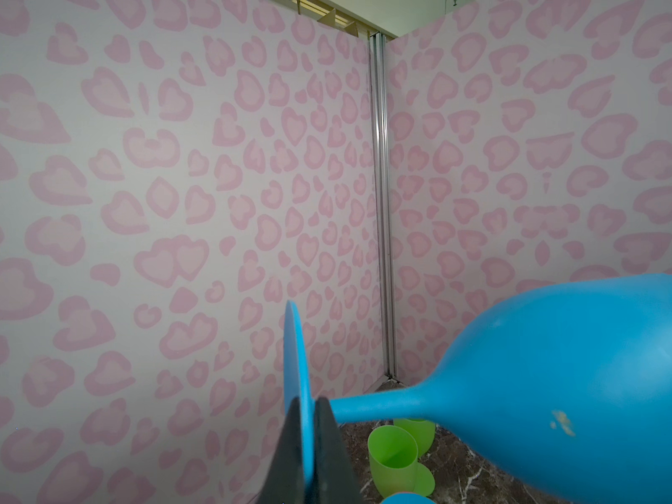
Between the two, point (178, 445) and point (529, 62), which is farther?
point (529, 62)

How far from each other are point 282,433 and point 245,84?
60.2 centimetres

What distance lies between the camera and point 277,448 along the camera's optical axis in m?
0.07

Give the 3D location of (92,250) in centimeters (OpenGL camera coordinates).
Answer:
(-34.9, 0.2, -36.9)

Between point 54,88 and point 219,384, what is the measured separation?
0.50 m

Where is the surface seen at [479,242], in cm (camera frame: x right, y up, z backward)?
(35.5, 2.3, -75.3)

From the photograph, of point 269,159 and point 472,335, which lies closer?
point 472,335

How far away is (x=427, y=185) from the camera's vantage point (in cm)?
80.1

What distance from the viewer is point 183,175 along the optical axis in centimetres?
45.9

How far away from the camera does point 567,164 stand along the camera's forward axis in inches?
24.55

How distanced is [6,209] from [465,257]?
0.88m

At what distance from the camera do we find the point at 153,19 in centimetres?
41.0

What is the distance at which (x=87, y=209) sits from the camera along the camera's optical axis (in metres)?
0.36

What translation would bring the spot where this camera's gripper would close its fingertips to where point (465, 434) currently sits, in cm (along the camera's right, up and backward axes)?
(5.8, -1.3, -1.7)

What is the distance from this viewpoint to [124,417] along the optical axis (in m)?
0.41

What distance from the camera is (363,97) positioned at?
2.604 ft

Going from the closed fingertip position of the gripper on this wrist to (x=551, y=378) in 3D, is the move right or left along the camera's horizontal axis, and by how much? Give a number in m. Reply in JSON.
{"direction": "right", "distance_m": 0.081}

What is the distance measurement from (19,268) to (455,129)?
86.1 cm

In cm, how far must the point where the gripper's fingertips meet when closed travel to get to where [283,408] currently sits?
63.5

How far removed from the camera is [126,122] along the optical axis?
1.285ft

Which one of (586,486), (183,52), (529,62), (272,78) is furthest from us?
(529,62)

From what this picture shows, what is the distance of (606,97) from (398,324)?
0.68 metres

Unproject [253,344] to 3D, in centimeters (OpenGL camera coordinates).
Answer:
(-17.7, -18.2, -57.8)

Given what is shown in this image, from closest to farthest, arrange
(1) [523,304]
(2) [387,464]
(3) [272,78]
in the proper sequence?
(1) [523,304]
(2) [387,464]
(3) [272,78]

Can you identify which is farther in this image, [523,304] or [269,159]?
[269,159]

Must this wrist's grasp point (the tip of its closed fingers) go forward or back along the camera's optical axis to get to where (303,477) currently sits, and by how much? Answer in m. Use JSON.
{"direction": "back", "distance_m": 0.028}

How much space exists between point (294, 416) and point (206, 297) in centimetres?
47.5
